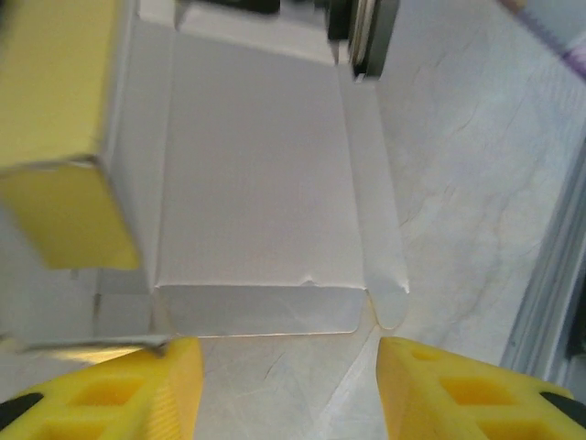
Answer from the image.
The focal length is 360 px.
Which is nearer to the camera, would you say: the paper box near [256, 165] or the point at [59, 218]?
the point at [59, 218]
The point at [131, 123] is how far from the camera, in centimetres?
about 22.5 centimetres
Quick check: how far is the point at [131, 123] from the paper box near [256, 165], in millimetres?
about 83 millimetres
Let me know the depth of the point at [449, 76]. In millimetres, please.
about 354 millimetres
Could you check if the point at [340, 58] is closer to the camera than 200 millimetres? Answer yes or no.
no
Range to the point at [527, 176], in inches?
about 13.3 inches
